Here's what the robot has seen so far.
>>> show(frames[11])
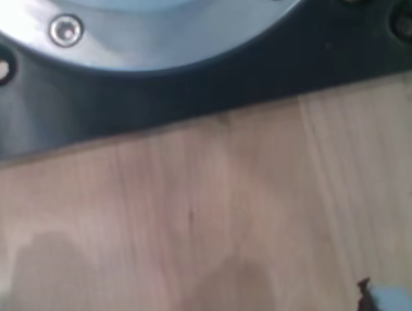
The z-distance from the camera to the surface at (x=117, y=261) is 173 mm.
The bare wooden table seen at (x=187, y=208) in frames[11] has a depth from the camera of 173 mm.
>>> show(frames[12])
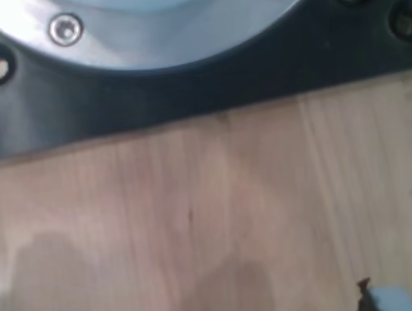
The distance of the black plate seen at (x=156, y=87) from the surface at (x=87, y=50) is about 19 mm.
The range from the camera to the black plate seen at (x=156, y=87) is 161 mm.
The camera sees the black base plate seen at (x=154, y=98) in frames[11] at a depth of 161 mm.
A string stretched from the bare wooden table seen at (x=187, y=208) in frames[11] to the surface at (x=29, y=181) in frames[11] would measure 42 mm.
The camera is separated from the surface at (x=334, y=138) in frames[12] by 174 mm.
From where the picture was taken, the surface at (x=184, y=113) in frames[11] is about 169 mm away.
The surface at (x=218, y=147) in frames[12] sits 174 mm from the camera.
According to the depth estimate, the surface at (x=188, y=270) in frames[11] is 172 mm from the camera.
